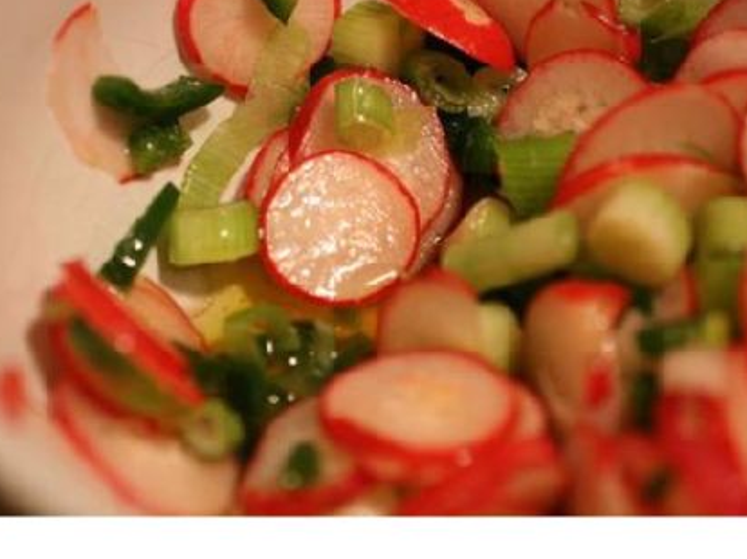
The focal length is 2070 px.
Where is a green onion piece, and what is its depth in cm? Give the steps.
Position in the image: (251, 118)
Opposite edges: (184, 208), (305, 31)
Apparent span = √((305 − 184)² + (208 − 31)²) = 214 px
Actual span ≈ 3.8 cm
Distance from the camera = focal length × actual span ÷ apparent span = 2070 × 3.8 ÷ 214 = 36.8 cm
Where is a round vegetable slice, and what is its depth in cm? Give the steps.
Position in the image: (421, 408)
Opposite edges: (322, 408), (515, 408)
Apparent span = 515 − 322 = 193 px
Actual span ≈ 2.9 cm
Distance from the camera = focal length × actual span ÷ apparent span = 2070 × 2.9 ÷ 193 = 31.1 cm
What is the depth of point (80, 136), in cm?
34.8
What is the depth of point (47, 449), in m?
0.310
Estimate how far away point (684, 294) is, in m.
0.313
